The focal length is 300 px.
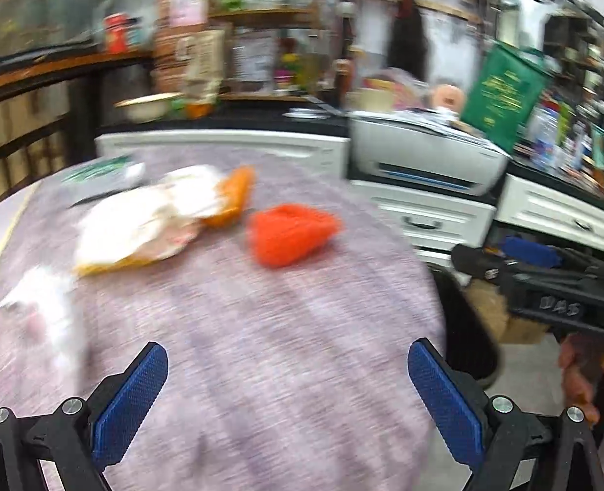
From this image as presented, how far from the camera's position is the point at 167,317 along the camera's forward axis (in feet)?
0.712

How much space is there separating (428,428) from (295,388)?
0.302 ft

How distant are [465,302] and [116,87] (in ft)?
5.196

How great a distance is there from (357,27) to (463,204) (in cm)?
68.5

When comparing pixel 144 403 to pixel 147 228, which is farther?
pixel 147 228

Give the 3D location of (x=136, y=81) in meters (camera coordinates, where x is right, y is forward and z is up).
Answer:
(-0.729, 1.058, 0.749)

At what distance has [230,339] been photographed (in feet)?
0.679

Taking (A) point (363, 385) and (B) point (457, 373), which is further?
(A) point (363, 385)

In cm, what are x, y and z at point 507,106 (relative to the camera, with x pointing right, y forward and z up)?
(59.8, 65.4, 40.6)

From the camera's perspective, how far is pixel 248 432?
0.149 m

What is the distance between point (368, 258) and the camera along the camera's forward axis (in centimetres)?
30.4

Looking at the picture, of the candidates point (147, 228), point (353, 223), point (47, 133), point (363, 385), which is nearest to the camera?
point (363, 385)

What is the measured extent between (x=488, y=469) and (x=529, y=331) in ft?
4.606

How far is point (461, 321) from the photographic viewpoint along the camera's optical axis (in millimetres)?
509

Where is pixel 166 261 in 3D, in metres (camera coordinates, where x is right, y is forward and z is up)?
(-0.133, 0.276, -0.015)

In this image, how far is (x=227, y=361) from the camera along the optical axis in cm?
19.1

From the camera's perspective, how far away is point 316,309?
0.787 feet

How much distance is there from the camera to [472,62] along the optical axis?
0.859m

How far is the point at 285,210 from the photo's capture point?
28.7 centimetres

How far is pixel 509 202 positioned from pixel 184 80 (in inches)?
40.37

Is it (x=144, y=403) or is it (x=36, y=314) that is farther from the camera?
(x=36, y=314)

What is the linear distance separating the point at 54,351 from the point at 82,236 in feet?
0.375

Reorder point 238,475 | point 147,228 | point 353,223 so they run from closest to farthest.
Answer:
point 238,475
point 147,228
point 353,223
